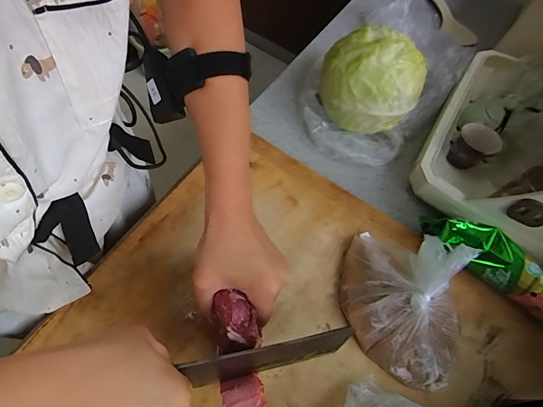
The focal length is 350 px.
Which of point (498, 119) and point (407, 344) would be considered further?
point (498, 119)

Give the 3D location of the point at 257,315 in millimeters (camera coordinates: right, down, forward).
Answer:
(-15, 105, 330)

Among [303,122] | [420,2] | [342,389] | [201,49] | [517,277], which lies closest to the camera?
[201,49]

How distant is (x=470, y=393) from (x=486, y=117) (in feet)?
1.25

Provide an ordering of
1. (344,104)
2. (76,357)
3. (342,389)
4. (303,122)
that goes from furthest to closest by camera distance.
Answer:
(303,122) → (344,104) → (342,389) → (76,357)

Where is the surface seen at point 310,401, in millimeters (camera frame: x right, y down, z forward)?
(40, 220, 400)

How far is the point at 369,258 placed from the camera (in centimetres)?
46.0

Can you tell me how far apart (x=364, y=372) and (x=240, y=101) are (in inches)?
13.02

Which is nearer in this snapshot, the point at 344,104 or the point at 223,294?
the point at 223,294

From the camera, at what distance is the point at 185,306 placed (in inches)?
16.60

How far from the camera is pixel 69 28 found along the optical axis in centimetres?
19.7

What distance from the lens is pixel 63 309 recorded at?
1.275 ft

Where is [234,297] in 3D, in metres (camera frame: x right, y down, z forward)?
(-0.037, 0.088, 0.329)

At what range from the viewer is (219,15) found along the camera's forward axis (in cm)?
30.2

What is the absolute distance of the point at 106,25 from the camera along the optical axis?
0.692 ft

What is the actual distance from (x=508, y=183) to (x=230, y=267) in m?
0.43

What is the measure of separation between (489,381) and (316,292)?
21.4cm

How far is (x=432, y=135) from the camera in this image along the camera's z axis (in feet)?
1.91

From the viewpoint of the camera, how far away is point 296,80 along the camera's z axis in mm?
649

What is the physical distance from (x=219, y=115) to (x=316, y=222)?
24.6cm

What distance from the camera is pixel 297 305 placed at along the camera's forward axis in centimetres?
44.5

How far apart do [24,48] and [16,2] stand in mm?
24

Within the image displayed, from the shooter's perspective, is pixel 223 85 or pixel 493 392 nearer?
pixel 223 85
